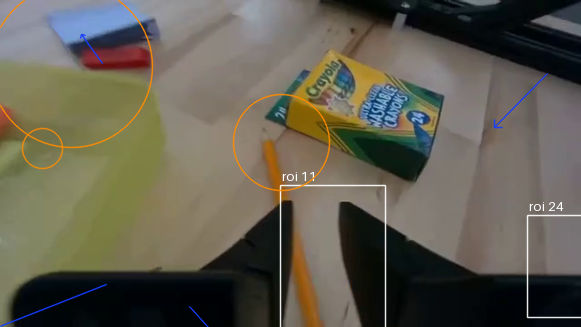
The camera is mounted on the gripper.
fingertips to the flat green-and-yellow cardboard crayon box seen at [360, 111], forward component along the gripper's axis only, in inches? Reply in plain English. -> About 4.2 inches.
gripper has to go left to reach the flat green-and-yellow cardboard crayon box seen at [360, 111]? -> No.
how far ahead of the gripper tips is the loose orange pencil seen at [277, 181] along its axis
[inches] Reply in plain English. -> 3.0 inches in the pointing direction.
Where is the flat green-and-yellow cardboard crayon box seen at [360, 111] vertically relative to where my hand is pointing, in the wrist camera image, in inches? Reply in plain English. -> That's 0.9 inches up, gripper frame.
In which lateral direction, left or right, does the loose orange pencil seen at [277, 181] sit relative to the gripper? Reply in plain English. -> Confirmed: left.
